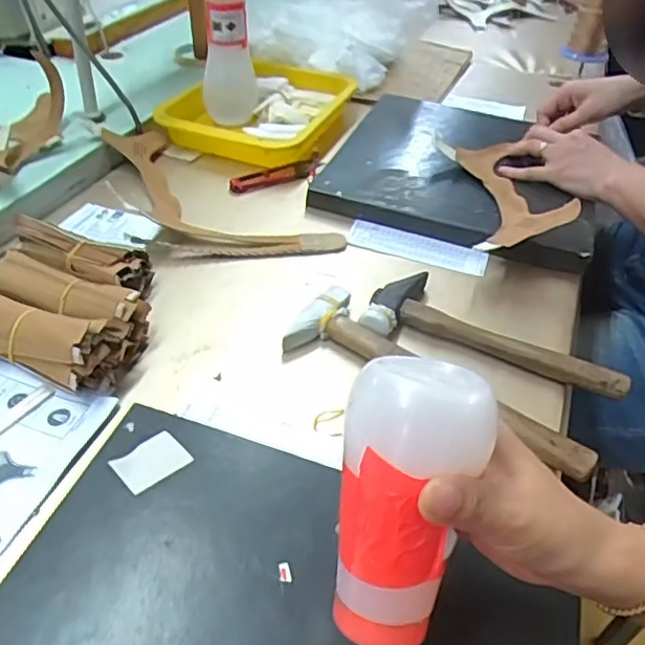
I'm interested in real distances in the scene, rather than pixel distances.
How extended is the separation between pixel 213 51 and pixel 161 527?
0.61 meters

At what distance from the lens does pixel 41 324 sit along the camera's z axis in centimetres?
45.0

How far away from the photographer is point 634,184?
0.63m

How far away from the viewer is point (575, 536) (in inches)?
11.18

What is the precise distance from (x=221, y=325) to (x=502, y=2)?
1.15 metres

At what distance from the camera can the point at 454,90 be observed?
933mm

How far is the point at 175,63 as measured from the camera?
899 millimetres

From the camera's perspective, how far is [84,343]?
0.44 metres

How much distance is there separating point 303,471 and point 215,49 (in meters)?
0.57

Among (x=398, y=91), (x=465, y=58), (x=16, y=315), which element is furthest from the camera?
(x=465, y=58)

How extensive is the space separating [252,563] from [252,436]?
0.09 metres

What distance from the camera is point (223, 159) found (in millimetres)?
744

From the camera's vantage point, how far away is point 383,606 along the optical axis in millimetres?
277

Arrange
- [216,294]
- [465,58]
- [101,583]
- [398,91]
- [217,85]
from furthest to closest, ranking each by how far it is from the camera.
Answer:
[465,58]
[398,91]
[217,85]
[216,294]
[101,583]

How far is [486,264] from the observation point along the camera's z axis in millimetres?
615

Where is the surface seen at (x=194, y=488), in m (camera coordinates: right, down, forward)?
(-0.080, 0.103, 0.385)

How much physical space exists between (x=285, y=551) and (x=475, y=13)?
3.999ft

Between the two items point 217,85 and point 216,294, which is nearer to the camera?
point 216,294

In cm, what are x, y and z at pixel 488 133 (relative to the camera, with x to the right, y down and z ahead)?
(21.4, -24.4, 79.8)

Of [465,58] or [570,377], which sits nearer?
[570,377]

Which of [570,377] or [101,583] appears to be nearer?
[101,583]

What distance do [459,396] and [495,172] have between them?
1.648 feet

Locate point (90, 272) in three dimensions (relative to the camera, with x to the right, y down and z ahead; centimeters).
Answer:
(-19.2, -4.1, 51.2)
